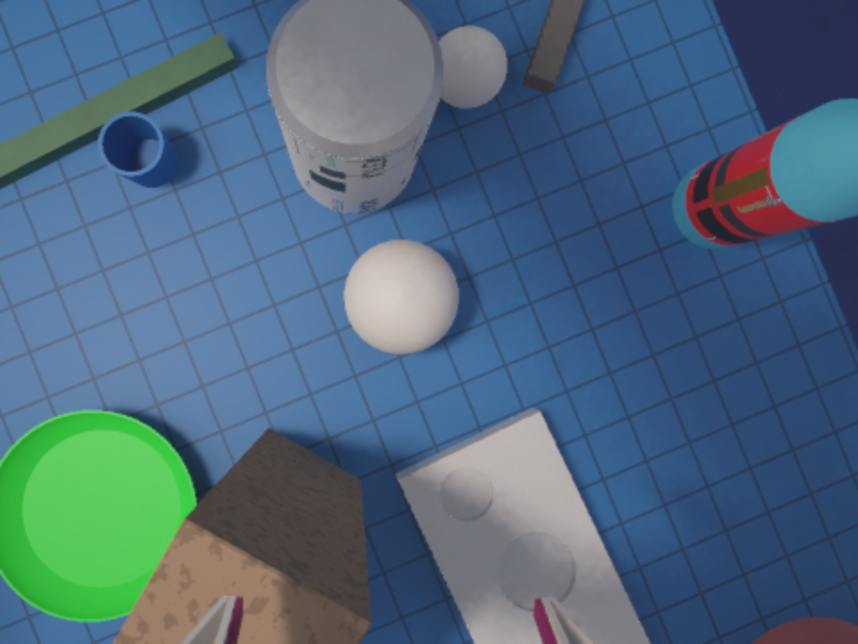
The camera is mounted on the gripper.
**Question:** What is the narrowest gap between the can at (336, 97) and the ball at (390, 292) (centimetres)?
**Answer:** approx. 2.1 cm

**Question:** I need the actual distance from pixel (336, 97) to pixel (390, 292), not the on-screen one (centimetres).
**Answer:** approx. 9.7 cm

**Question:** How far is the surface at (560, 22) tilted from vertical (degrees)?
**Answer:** approx. 89 deg

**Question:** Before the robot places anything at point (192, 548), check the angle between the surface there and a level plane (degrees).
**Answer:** approx. 0 deg

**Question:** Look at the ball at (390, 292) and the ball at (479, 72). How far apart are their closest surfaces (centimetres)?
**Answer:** approx. 7.6 cm

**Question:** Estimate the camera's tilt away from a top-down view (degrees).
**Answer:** approx. 7 deg

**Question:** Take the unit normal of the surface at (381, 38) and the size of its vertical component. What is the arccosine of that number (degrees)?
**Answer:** approx. 0 deg

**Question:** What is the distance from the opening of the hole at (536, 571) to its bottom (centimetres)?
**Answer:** approx. 0.5 cm

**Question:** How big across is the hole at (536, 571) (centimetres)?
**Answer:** approx. 4.1 cm

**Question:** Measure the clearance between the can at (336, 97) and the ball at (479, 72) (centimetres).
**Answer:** approx. 1.8 cm

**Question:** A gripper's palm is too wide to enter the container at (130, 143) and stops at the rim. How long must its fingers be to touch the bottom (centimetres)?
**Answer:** approx. 3.4 cm

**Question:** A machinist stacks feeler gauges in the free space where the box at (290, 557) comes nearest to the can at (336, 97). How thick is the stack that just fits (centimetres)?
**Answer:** approx. 12.0 cm

